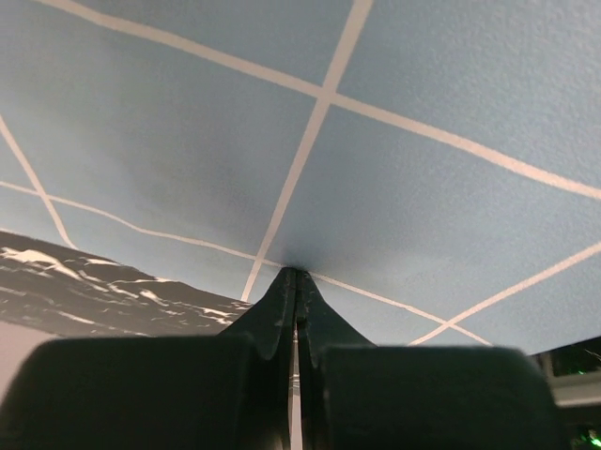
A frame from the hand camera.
The z-distance from the camera to the cloth at [423, 94] is 2.9 in.
The z-distance from the camera to the point at [26, 140] is 4.2 in.
The z-distance from the camera to the point at [133, 50] is 3.1 in.
The z-distance from the camera to the point at [28, 240] is 6.9 in.
The z-distance from the camera to the point at [534, 309] is 5.2 in.
